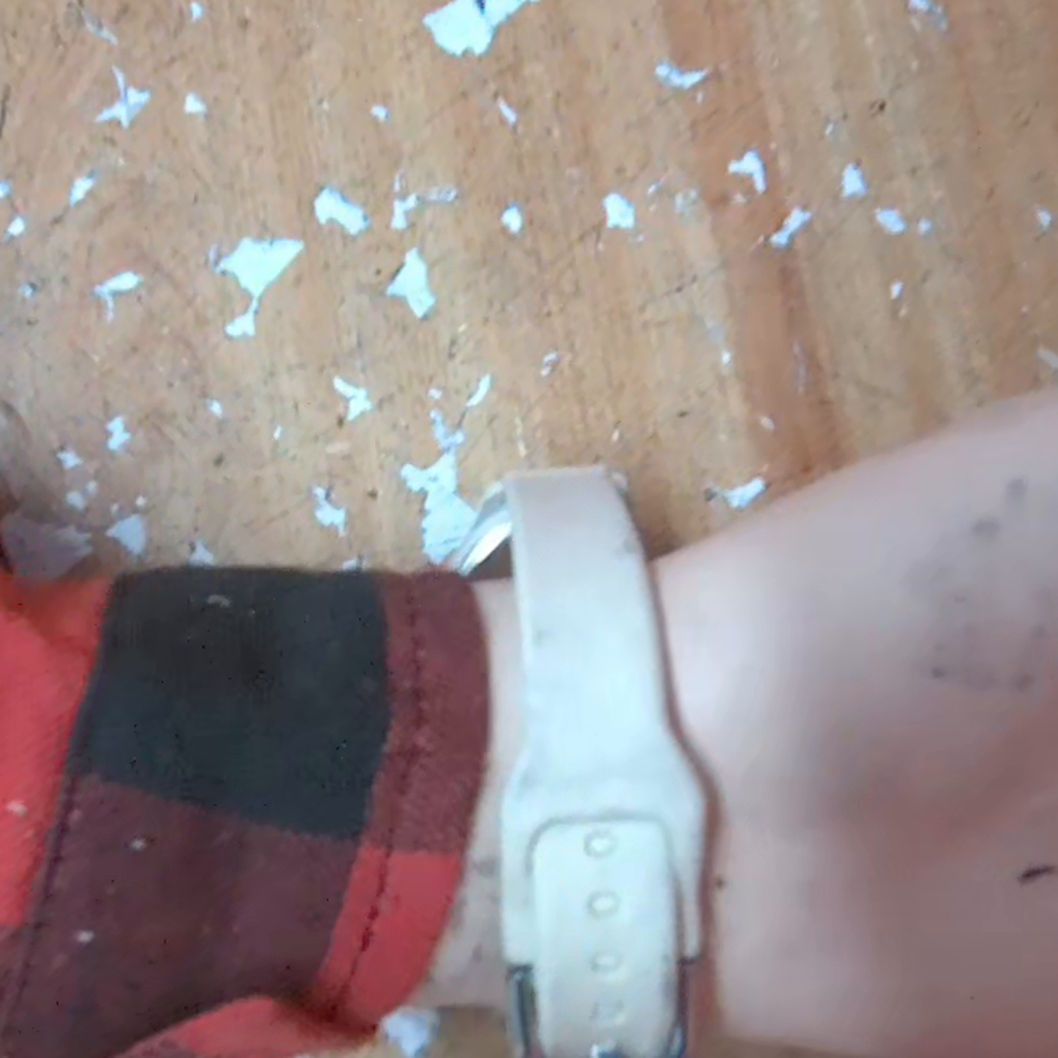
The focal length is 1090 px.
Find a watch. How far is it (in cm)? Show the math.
Location: (599, 804)
Endpoints: (501, 794), (694, 771)
Apparent size = sqrt((694 - 501)^2 + (794 - 771)^2) = 194 px
Actual size: about 2.1 cm
Distance = focal length * actual size / apparent size = 1090 * 2.1 / 194 = 11.8 cm
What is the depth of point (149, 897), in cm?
10.6
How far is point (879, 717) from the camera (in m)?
0.119
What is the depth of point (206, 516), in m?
0.161
